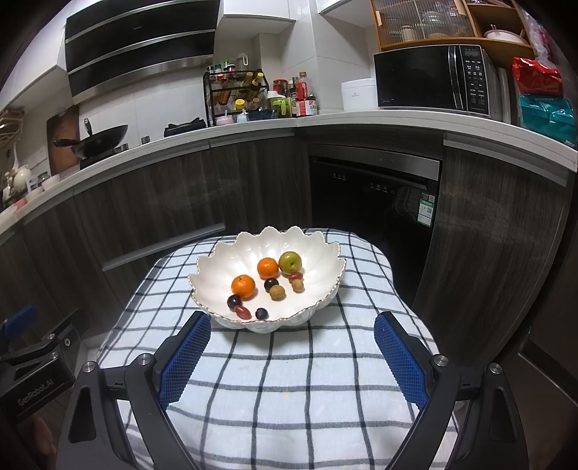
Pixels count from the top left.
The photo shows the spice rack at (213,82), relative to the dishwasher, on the left.
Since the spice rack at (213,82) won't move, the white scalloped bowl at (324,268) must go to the left in the image to meet it.
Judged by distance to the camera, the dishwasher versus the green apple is farther.
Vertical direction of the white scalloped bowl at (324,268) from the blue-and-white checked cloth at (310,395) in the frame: up
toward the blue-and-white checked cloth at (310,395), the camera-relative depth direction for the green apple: closer
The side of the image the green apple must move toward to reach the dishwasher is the right.
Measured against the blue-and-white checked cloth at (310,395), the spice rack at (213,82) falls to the left in the image.
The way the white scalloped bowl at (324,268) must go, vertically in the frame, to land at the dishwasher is up.
